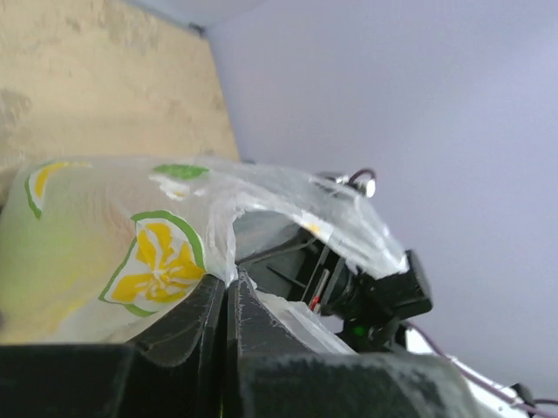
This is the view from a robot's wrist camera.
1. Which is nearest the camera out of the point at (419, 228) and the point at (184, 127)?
the point at (184, 127)
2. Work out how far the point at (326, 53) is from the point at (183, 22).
~30.8 cm
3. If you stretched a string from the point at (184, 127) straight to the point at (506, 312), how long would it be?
~71.2 cm
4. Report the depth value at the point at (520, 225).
~72.6 cm
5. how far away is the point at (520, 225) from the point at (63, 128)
~77.6 cm
